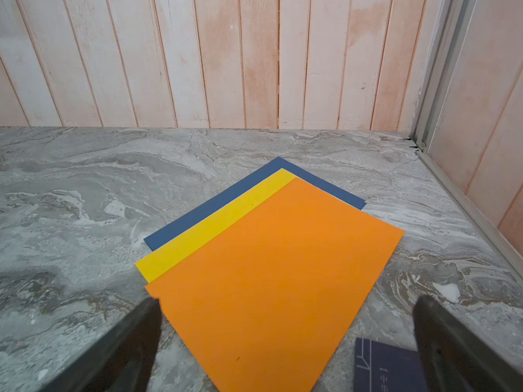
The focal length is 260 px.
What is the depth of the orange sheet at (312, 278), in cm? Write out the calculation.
Real size ≈ 21.7 cm
Edges: (198, 361), (388, 224)
Size in pixels = sqrt((388 - 198)^2 + (361 - 224)^2) = 234 px
Depth = focal length * real size / size in pixels = 260 * 21.7 / 234 = 24.1 cm
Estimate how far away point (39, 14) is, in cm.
44.3
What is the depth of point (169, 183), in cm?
36.4
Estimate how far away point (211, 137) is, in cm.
48.1
